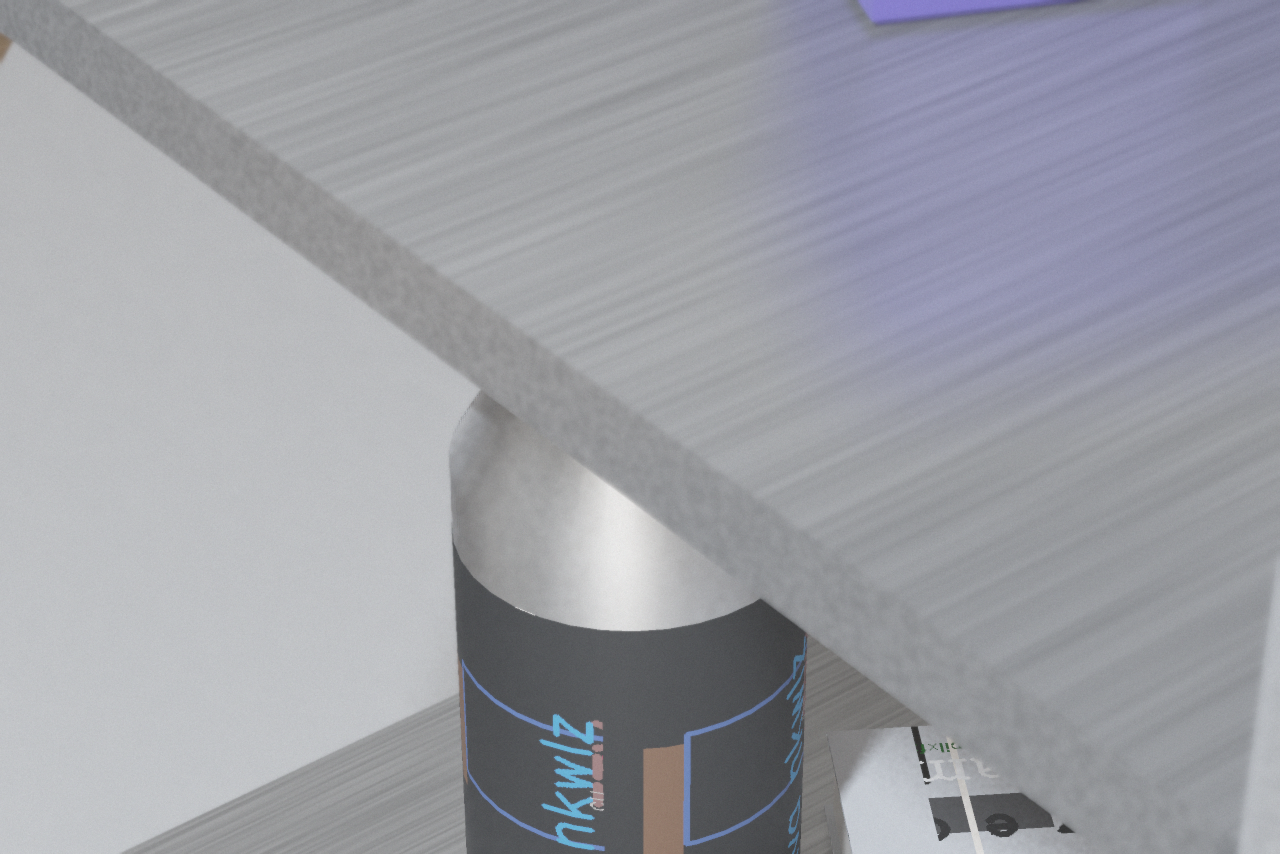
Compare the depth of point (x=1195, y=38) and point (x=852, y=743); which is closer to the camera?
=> point (x=1195, y=38)
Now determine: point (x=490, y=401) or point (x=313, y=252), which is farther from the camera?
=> point (x=490, y=401)
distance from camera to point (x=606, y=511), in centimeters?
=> approx. 49.3 centimetres
